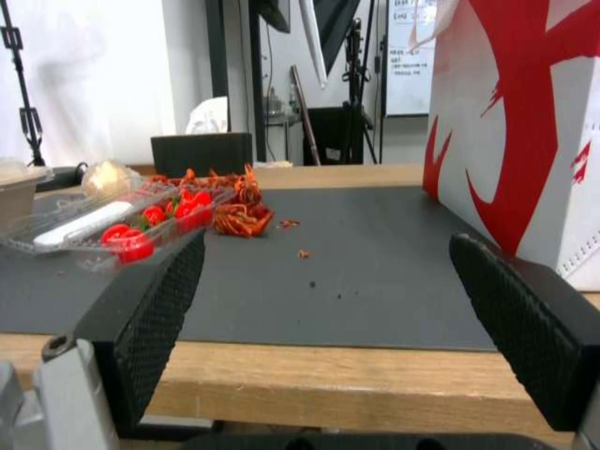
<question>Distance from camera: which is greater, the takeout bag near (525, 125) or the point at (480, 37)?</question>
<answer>the point at (480, 37)</answer>
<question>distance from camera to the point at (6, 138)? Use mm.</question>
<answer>890 mm</answer>
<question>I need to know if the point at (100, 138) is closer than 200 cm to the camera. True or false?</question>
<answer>true</answer>
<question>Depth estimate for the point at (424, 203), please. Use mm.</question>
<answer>464 mm</answer>
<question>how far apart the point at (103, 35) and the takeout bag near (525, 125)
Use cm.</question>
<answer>95.3 cm</answer>
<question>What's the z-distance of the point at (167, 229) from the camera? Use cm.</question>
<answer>33.8 cm</answer>
